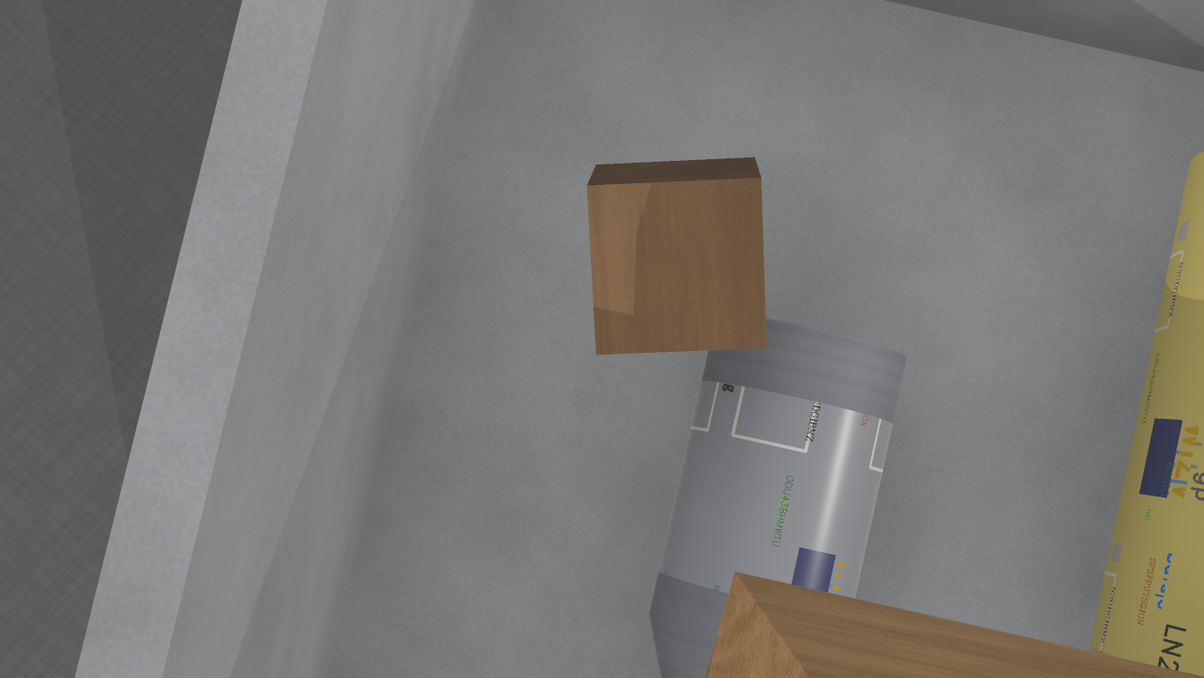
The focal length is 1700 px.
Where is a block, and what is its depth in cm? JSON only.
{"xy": [677, 255], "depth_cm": 32.9}
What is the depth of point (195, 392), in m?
0.231
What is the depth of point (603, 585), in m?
0.395
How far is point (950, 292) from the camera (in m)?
0.399
